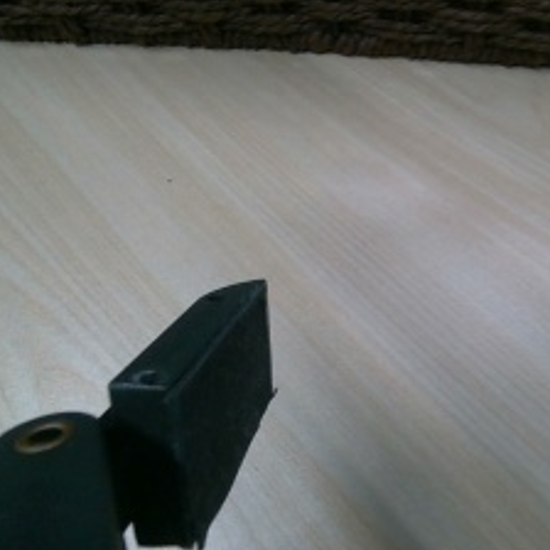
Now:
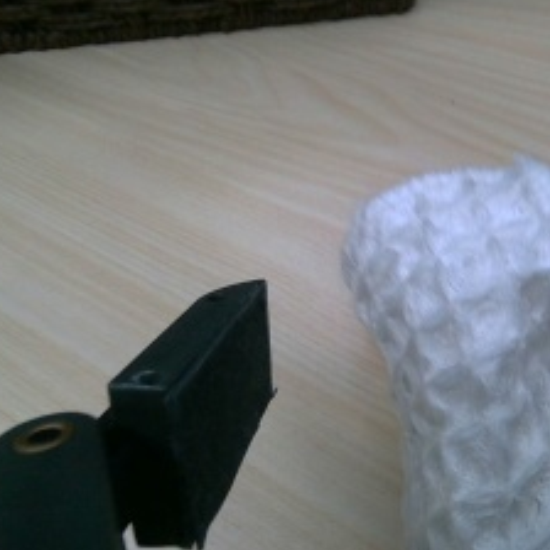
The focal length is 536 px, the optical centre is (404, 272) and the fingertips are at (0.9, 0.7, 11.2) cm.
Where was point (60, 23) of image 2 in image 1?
[383, 29]
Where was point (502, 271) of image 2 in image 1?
out of view
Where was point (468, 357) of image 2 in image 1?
out of view
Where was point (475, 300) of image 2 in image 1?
out of view
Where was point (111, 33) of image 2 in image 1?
[436, 49]
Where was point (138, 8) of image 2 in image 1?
[485, 28]
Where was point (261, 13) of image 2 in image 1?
out of view
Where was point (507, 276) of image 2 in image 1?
out of view
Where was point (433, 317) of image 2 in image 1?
out of view
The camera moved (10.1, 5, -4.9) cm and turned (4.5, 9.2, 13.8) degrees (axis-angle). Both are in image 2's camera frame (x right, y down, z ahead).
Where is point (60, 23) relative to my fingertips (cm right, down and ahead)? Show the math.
Match in image 1: (383, 29)
Lens distortion: small
Without the rotation = (383, 29) rotated by (-4.5, -9.2, -13.8) degrees = (246, 94)
Parallax in x = 246 − 60 = 186 px
Pixels from centre = 246 − 404 = -158 px
Depth = (focal length × move right − pixels from centre × move ahead) ÷ parallax = (536 × 10.1 − (-158) × (-4.9)) ÷ 186 = (5413.6 − 774.2) ÷ 186 = 4639.4 ÷ 186 = 24.9 cm
Right of the camera ≈ -16.2 cm
Down from the camera ≈ -11.7 cm
Offset = (right, down, depth) − fingertips = (-16.2, -11.7, 24.9) − (0.9, 0.7, 11.2) = (-17.1, -12.4, 13.7) cm
Would closing now pinch that exact spot? no
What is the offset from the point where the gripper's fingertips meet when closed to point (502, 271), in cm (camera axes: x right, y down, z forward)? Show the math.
Match in image 1: out of view, so can't triangulate
Depth ≈ 10.3 cm
Right of the camera = (x − centre x) × depth ÷ focal length = (502 − 404) × 10.3 ÷ 536 = 1.9 cm
Down from the camera = (y − centre y) × depth ÷ focal length = (271 − 272) × 10.3 ÷ 536 = 0.0 cm
Offset = (right, down, depth) − fingertips = (1.9, 0.0, 10.3) − (0.9, 0.7, 11.2) = (1.0, -0.7, -0.9) cm
Would closing now pinch that exact spot? yes
